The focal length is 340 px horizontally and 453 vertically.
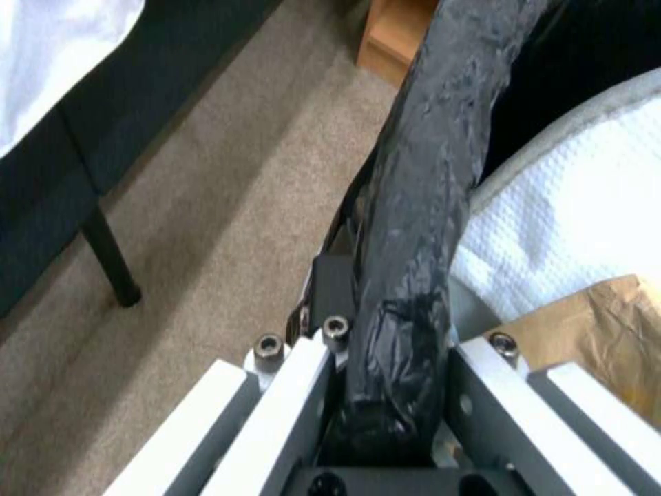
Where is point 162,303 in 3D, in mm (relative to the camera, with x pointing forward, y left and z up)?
(479, 239, -61)

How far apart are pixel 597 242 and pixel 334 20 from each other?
0.81m

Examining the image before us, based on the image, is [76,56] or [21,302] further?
[21,302]

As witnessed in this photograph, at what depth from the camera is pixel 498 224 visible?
19.1 cm

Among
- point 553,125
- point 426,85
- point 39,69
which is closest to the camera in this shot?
point 426,85

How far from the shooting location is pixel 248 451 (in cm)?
6.1

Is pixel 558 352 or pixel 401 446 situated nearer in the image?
pixel 401 446

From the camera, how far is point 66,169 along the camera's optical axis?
0.867 ft

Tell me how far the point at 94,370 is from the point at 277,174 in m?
0.35

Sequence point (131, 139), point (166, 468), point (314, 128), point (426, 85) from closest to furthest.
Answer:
point (166, 468) < point (426, 85) < point (131, 139) < point (314, 128)

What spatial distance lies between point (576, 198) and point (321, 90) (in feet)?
2.07

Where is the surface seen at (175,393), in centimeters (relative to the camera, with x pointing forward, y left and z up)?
(43.7, 20.1, -14.3)

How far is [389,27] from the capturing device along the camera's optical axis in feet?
2.54

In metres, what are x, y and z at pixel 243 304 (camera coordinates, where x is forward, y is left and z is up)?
(0.506, 0.131, -0.064)

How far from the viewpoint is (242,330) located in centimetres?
48.9

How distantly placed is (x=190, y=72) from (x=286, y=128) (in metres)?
0.30

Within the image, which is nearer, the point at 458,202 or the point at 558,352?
the point at 458,202

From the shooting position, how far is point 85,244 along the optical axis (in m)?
0.49

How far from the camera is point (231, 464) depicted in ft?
0.20

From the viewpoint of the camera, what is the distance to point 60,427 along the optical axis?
1.295ft

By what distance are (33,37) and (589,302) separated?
0.874 ft

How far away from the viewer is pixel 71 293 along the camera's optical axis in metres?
0.46

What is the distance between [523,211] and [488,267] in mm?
30
